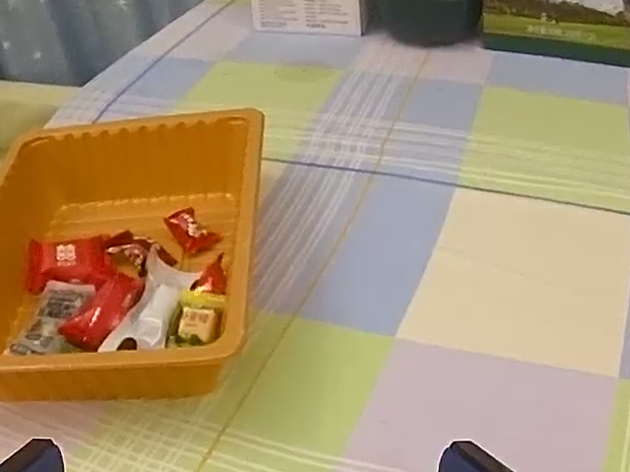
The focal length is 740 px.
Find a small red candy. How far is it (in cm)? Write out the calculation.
Location: (75, 258)
Endpoints: (25, 266), (108, 261)
Apparent size = sqrt((108 - 25)**2 + (266 - 261)**2) = 83 px
Physical size ~ 6.3 cm
Distance from the camera = focal length * physical size / apparent size = 740 * 6.3 / 83 = 56.2 cm
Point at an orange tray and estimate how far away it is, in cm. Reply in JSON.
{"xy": [97, 178], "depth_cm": 61.8}
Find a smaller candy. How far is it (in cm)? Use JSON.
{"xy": [184, 228], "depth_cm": 55.8}
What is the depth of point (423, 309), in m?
0.487
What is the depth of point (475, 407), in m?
0.420
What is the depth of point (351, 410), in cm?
43.2
